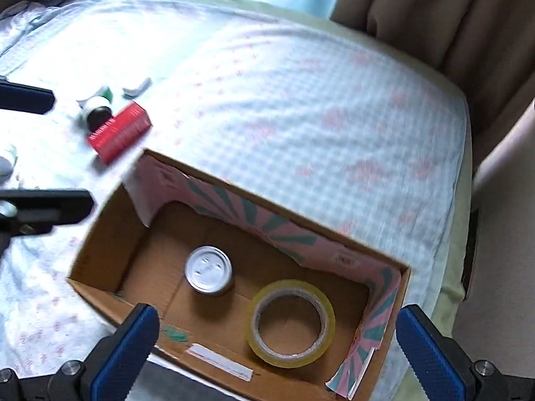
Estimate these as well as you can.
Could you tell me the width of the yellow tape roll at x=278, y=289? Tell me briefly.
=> Something like 91 millimetres.
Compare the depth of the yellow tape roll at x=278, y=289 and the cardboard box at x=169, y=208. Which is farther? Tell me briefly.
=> It would be the cardboard box.
